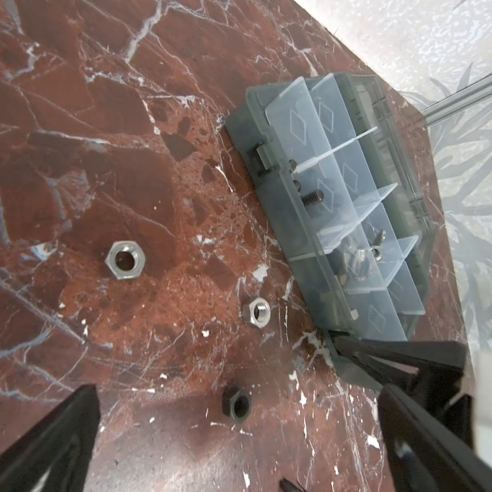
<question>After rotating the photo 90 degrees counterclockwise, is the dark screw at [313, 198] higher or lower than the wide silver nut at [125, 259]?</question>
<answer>Higher.</answer>
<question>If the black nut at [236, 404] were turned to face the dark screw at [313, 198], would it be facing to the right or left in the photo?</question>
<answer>Right.</answer>
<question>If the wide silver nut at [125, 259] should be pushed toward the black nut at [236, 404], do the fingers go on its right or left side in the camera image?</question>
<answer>Left.</answer>
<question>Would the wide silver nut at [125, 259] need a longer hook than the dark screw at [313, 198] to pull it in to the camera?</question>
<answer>No.</answer>
